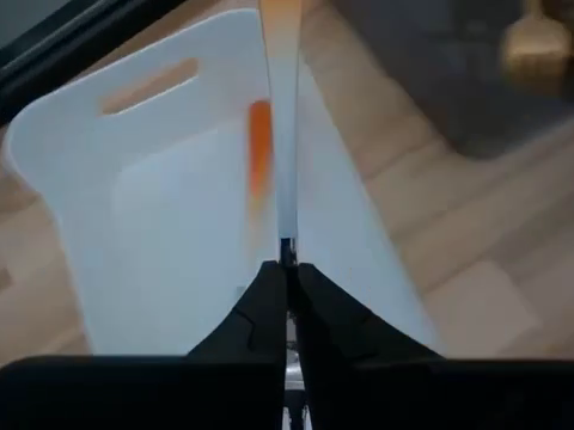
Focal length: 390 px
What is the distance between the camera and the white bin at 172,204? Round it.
~9 inches

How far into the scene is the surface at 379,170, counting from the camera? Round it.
~9 inches

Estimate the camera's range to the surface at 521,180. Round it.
~9 inches

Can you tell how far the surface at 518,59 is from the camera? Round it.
~8 inches

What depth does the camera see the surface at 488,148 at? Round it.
~9 inches

